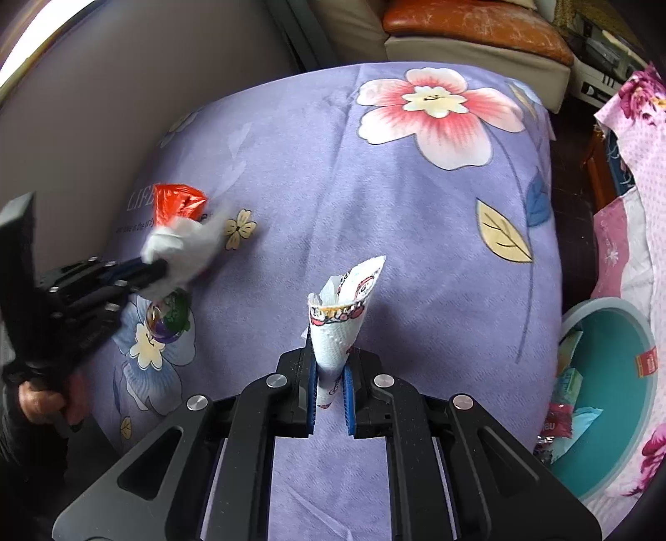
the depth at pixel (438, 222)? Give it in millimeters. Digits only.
155

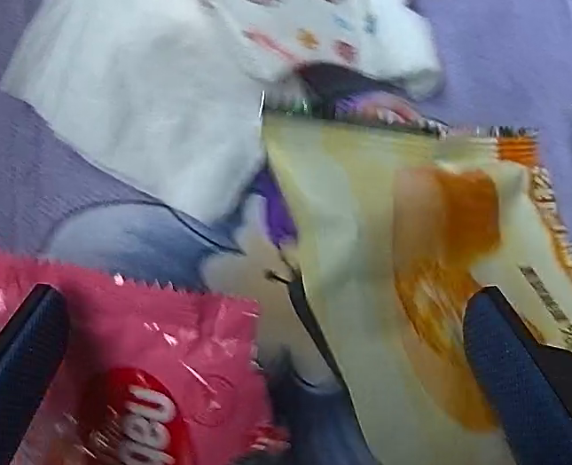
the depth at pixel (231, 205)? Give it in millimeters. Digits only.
165

